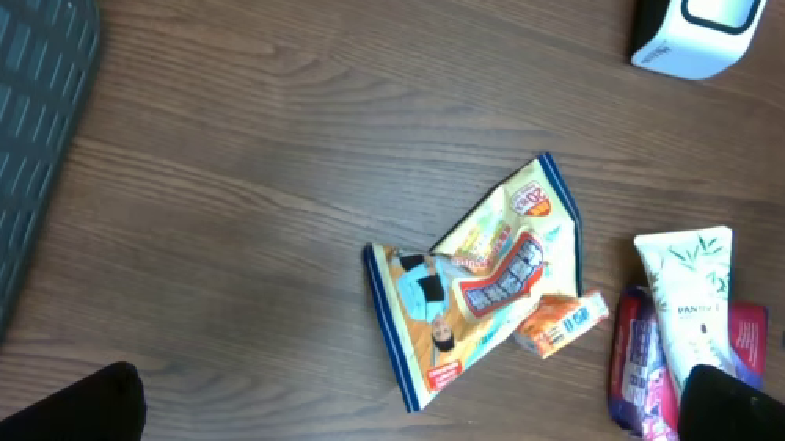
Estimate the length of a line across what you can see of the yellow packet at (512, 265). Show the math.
Physical span ≈ 19.8 cm
Edges: (383, 333), (582, 229)
Apparent span = √((582 - 383)² + (333 - 229)²) = 225 px
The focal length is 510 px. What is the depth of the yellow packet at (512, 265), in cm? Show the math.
Distance from the camera = focal length × physical span / apparent span = 510 × 19.8 / 225 = 44.9 cm
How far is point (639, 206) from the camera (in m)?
0.502
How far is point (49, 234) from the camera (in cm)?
41.2
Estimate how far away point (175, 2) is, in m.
0.435
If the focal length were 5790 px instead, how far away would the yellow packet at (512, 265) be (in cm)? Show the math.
Distance from the camera = focal length × physical span / apparent span = 5790 × 19.8 / 225 = 509.5 cm
